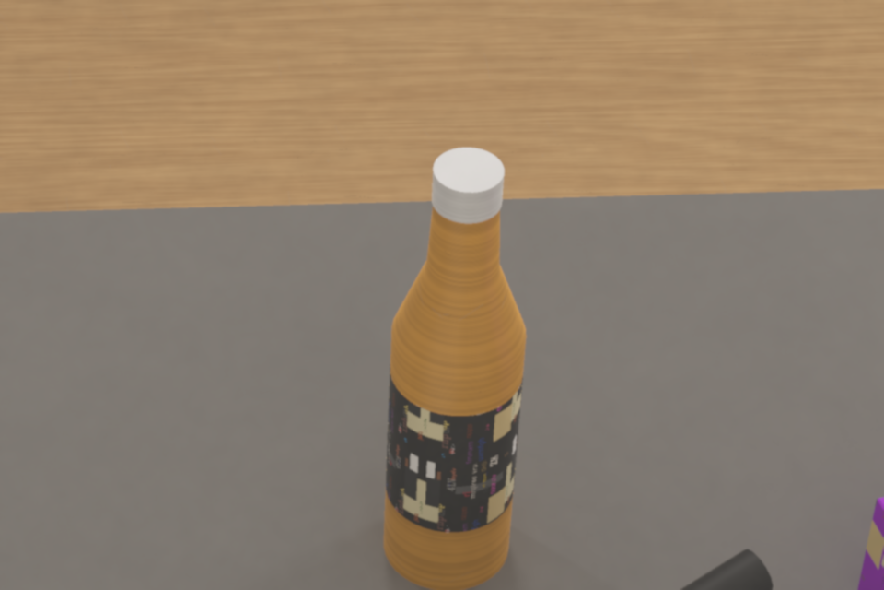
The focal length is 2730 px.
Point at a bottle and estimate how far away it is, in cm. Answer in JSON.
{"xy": [455, 390], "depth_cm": 119.7}
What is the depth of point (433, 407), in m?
1.207
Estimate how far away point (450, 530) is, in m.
1.256
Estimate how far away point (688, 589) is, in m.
1.199
